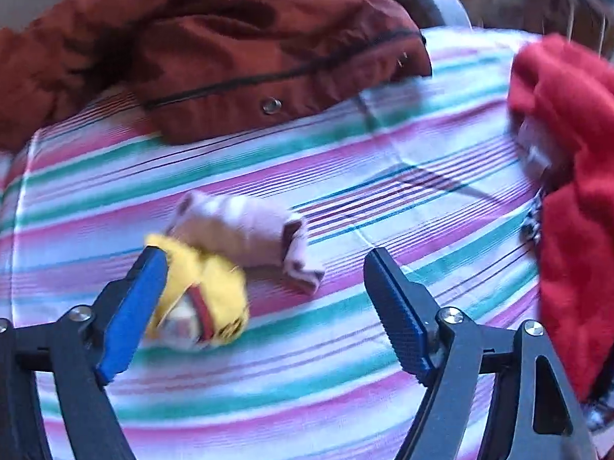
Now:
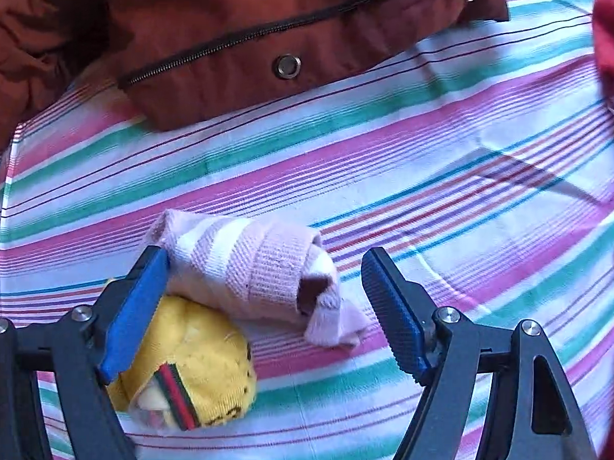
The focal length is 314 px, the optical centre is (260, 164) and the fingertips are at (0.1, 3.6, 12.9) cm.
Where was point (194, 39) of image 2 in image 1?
[208, 80]
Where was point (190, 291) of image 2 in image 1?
[205, 243]
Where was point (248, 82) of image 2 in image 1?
[242, 115]
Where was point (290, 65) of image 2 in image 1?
[272, 105]
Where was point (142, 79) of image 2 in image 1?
[166, 104]
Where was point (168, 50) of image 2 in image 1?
[189, 86]
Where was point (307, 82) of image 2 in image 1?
[282, 117]
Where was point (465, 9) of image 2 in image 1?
[396, 71]
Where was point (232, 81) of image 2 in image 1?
[231, 113]
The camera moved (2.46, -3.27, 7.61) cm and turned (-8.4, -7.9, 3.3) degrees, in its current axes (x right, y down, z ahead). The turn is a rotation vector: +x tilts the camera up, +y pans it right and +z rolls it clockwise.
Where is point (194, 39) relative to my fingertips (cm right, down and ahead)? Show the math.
Same point in image 1: (208, 80)
Lens distortion: small
Without the rotation = (208, 80) rotated by (8.4, 7.9, -3.3) degrees = (244, 32)
Disparity in x = 244 - 194 = 50 px
Pixels from centre = 244 - 260 = -16 px
Depth = (focal length × move right - pixels from centre × move ahead) / disparity = (314 × 2.46 - (-16) × 7.61) / 50 = (772.44 - (-121.76)) / 50 = 894.2 / 50 = 17.9 cm
Right of the camera ≈ -4.1 cm
Down from the camera ≈ -7.7 cm
Offset = (right, down, depth) - fingertips = (-4.1, -7.7, 17.9) - (0.1, 3.6, 12.9) = (-4.2, -11.3, 5.0) cm
If I closed now, would that point be between the fingertips? no
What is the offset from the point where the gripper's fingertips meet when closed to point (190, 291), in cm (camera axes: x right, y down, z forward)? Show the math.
Same point in image 1: (205, 243)
Lens distortion: too large to triangulate
Depth ≈ 11.8 cm
Right of the camera ≈ -2.9 cm
Down from the camera ≈ 5.2 cm
Offset = (right, down, depth) - fingertips = (-2.9, 5.2, 11.8) - (0.1, 3.6, 12.9) = (-3.0, 1.6, -1.1) cm
If I closed now, would that point be between the fingertips? maybe
